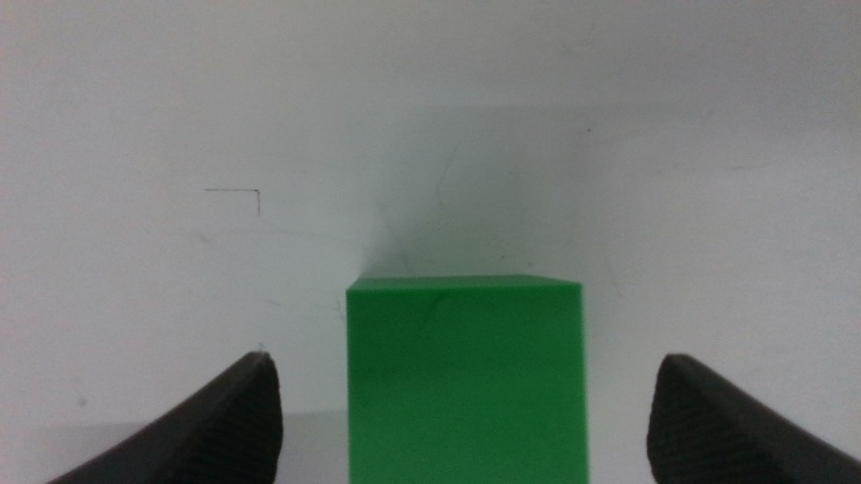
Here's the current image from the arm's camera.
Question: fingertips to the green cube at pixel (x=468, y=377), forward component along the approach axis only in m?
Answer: Still 0.013 metres.

